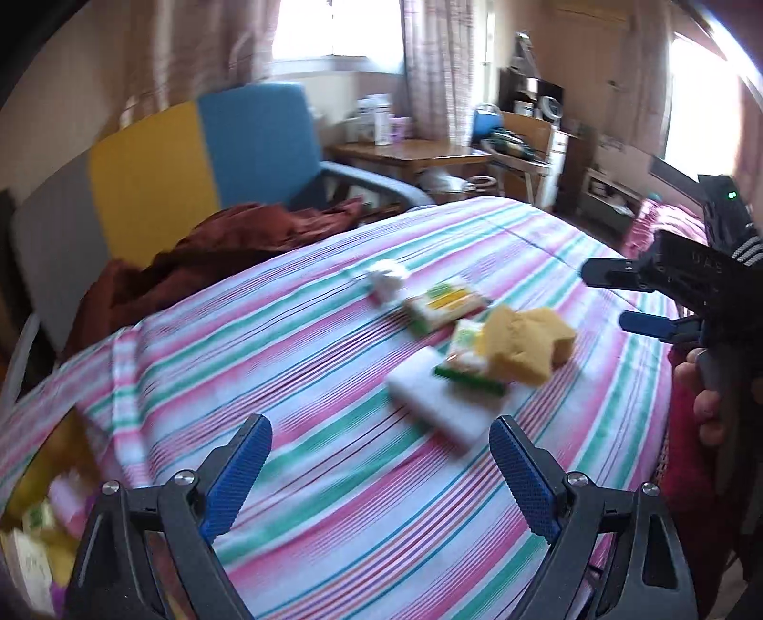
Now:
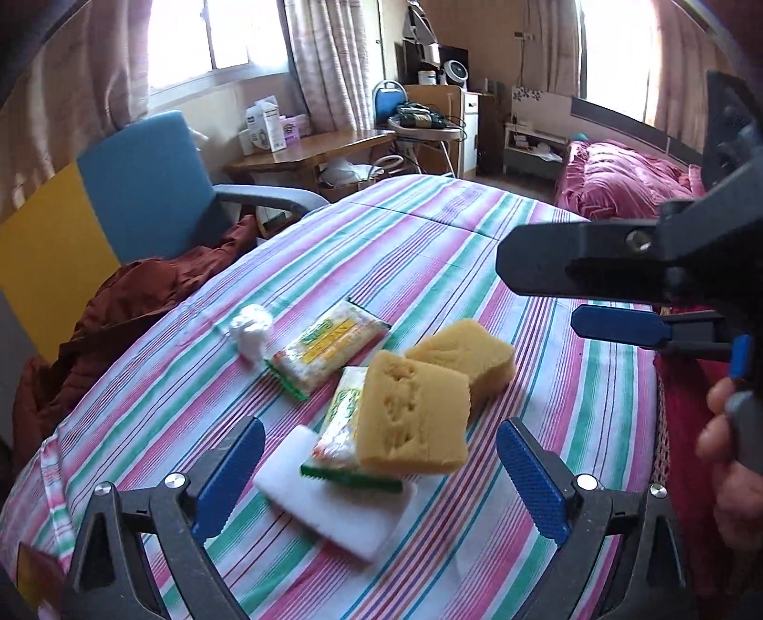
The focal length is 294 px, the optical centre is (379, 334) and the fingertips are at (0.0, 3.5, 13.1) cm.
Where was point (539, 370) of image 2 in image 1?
[589, 358]
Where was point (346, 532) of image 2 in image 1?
[461, 418]
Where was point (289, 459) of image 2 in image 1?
[421, 365]
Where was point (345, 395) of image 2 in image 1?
[465, 332]
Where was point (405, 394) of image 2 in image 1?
[519, 329]
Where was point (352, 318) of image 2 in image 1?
[466, 289]
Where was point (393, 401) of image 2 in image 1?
[513, 329]
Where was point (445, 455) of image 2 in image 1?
[541, 368]
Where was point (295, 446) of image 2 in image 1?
[426, 357]
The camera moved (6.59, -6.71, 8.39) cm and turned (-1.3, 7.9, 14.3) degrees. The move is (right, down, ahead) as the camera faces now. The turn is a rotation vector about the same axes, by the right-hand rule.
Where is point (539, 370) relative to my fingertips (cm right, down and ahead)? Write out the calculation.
Same point in image 1: (589, 358)
Lens distortion: too large to triangulate
Depth by eye ≈ 22.6 cm
Right of the camera ≈ 13.8 cm
Down from the camera ≈ 3.2 cm
Offset = (right, down, depth) − fingertips = (13.8, 3.2, 22.6) − (0.0, 3.5, 13.1) = (13.8, -0.3, 9.5) cm
Would the fingertips close on that exact spot? no
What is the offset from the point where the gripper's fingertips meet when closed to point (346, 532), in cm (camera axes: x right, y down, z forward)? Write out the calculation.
Same point in image 1: (461, 418)
Lens distortion: too large to triangulate
Depth by eye ≈ 14.3 cm
Right of the camera ≈ -1.9 cm
Down from the camera ≈ 11.7 cm
Offset = (right, down, depth) − fingertips = (-1.9, 11.7, 14.3) − (0.0, 3.5, 13.1) = (-1.9, 8.2, 1.2) cm
Would the fingertips close on that exact spot? no
